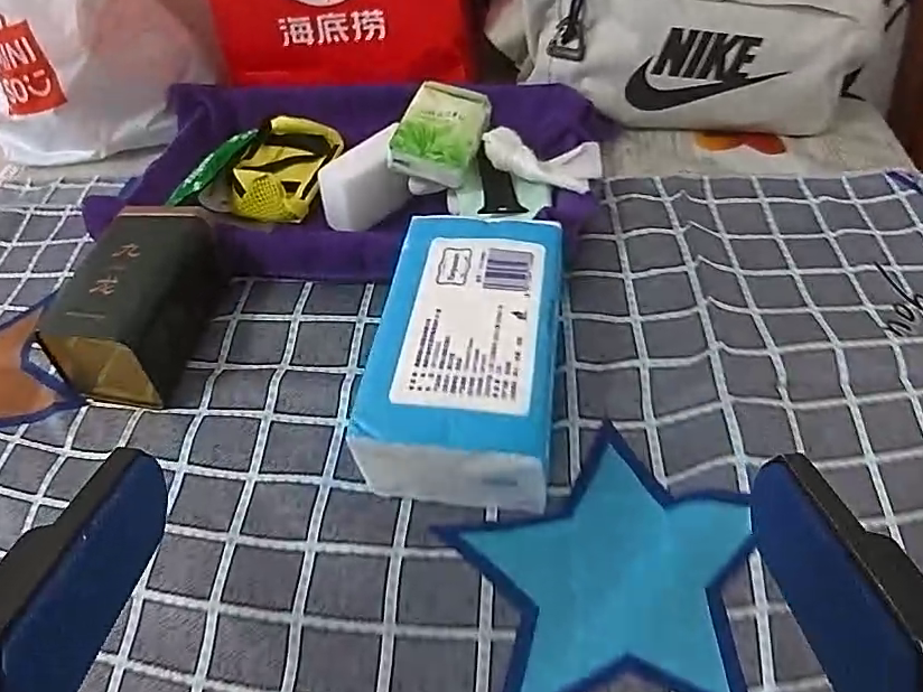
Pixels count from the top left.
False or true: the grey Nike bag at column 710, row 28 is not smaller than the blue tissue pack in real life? true
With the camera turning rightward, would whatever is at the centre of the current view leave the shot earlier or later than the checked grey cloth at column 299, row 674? later
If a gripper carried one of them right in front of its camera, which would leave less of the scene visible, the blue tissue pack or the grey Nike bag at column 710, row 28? the grey Nike bag
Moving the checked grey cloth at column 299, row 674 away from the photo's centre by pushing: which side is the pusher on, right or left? right
